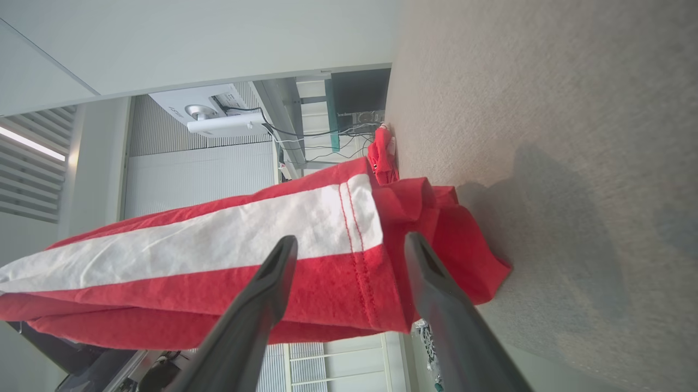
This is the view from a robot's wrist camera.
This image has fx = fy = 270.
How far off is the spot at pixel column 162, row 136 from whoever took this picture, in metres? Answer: 2.84
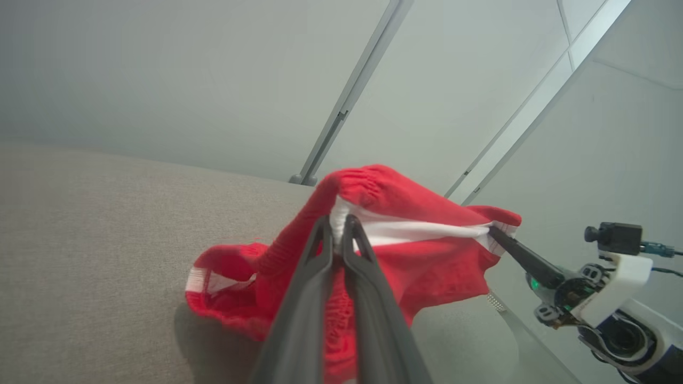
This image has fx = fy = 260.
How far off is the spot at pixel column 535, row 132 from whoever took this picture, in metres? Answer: 1.14
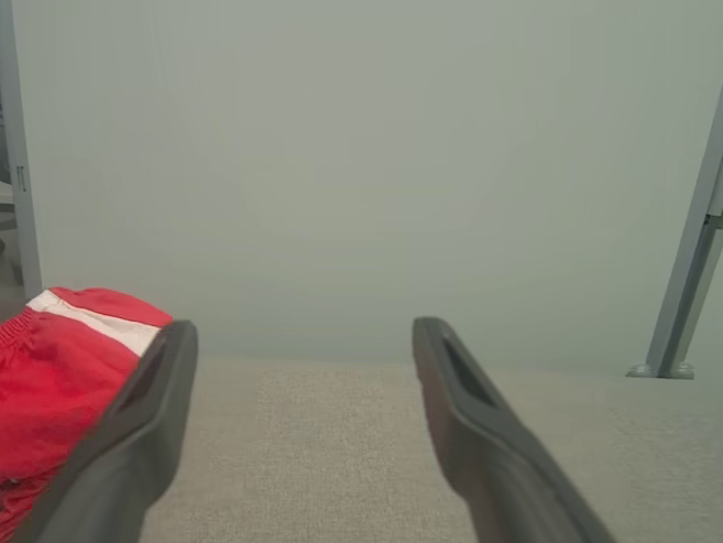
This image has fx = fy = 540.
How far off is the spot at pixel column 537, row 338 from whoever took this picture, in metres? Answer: 0.86
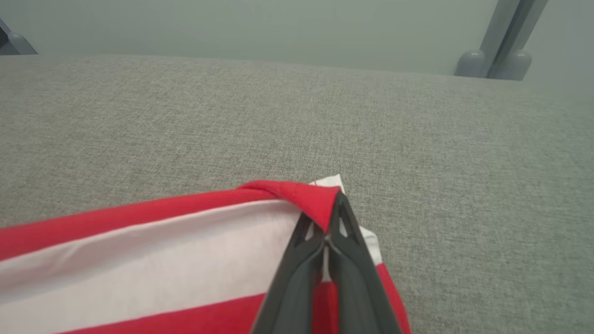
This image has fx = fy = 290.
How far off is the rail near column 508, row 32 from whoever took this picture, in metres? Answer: 0.40
